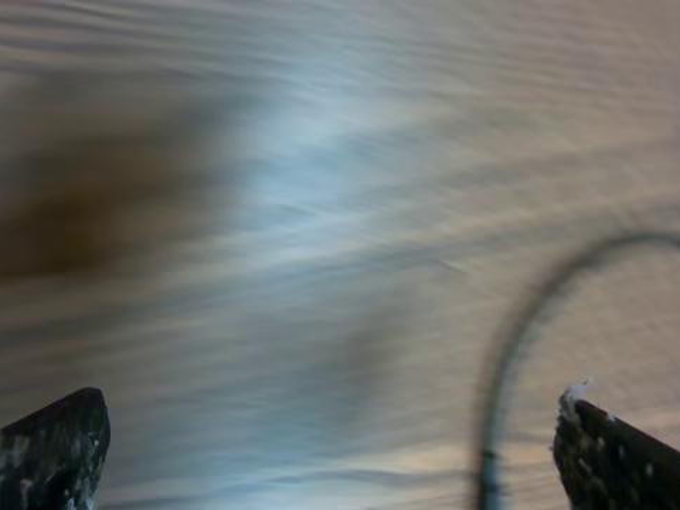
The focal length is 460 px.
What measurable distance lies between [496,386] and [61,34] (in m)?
0.180

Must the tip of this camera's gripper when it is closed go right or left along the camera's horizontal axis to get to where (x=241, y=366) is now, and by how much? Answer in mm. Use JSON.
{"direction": "left", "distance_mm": 30}

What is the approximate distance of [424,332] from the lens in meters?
0.163

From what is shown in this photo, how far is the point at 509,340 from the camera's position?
0.173m

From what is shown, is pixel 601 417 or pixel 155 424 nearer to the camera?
pixel 601 417

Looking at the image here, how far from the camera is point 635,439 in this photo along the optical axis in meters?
0.073

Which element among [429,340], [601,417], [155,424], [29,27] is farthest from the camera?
[429,340]

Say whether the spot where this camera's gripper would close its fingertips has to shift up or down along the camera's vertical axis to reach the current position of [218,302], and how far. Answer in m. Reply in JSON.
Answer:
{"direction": "up", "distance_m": 0.019}

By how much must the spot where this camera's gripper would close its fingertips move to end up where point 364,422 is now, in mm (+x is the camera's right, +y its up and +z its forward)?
(10, -25, 66)

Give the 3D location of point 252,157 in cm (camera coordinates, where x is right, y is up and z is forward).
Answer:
(-2.6, 2.9, 13.8)

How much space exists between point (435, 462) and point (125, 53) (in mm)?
170

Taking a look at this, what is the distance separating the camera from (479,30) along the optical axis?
152 millimetres

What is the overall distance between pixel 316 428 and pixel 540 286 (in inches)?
3.84

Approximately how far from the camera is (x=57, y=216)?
0.412ft

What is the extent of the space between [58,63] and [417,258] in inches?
4.70

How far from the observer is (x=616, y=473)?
0.248ft

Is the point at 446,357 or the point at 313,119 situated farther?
the point at 446,357

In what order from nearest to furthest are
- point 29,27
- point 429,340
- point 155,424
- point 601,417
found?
point 601,417, point 29,27, point 155,424, point 429,340

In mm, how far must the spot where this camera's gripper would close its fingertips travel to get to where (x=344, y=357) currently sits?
60

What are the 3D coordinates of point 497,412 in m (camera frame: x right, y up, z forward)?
(0.061, -0.061, 0.177)

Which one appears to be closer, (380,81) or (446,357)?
(380,81)

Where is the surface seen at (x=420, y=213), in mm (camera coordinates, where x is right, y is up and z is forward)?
(27, 14, 156)

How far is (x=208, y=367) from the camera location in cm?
14.3

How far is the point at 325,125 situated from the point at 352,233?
0.035 meters

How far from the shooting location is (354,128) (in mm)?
145

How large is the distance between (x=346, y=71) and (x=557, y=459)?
118mm

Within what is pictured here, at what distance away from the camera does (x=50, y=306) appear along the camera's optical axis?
0.421 feet
